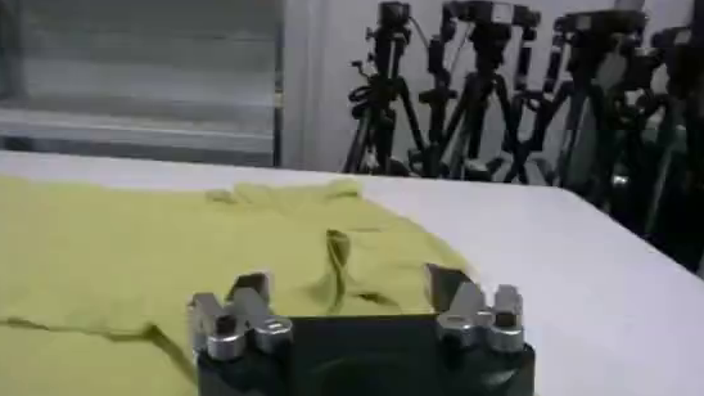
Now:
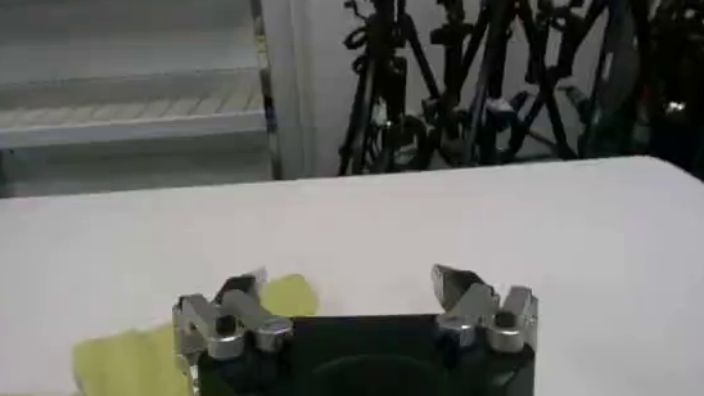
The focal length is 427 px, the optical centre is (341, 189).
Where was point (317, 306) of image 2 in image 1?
[289, 230]
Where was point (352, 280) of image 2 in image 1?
[316, 222]
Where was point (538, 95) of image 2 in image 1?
[512, 163]
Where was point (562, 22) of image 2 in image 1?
[535, 104]
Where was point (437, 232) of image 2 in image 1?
[384, 207]
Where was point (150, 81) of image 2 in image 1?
[179, 106]
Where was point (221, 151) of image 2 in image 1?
hidden
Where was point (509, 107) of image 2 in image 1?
[484, 168]
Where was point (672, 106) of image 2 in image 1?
[617, 178]
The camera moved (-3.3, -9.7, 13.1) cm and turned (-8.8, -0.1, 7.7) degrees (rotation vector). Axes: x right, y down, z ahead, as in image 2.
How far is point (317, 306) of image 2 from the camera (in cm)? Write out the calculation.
Same point in image 1: (289, 230)
Lens distortion: small
Corrected for the turn = (289, 230) rotated by (8.8, 0.1, -7.7) degrees = (292, 171)
Disparity in y = 171 - 306 = -135 px
Pixels from centre = 171 - 189 = -18 px
Depth = (focal length * move down - pixels from centre * move ahead) / disparity = (427 * (-9.7) - (-18) * 13.1) / (-135) = (-4141.9 - (-235.8)) / (-135) = -3906.1 / (-135) = 28.9 cm
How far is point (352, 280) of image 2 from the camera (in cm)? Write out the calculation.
Same point in image 1: (316, 222)
Lens distortion: small
Corrected for the turn = (316, 222) rotated by (8.8, 0.1, -7.7) degrees = (317, 159)
Disparity in y = 159 - 280 = -121 px
Pixels from centre = 159 - 189 = -30 px
Depth = (focal length * move down - pixels from centre * move ahead) / disparity = (427 * (-9.7) - (-30) * 13.1) / (-121) = (-4141.9 - (-393)) / (-121) = -3748.9 / (-121) = 31.0 cm
